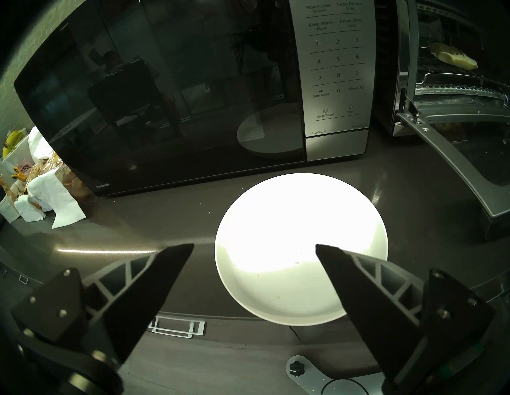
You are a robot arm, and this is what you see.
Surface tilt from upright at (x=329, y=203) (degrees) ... 67
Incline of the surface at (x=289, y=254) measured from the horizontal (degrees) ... 1
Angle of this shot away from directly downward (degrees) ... 43
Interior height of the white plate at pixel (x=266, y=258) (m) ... 0.018
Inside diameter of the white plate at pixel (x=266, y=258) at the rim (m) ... 0.168
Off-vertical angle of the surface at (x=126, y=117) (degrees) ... 1
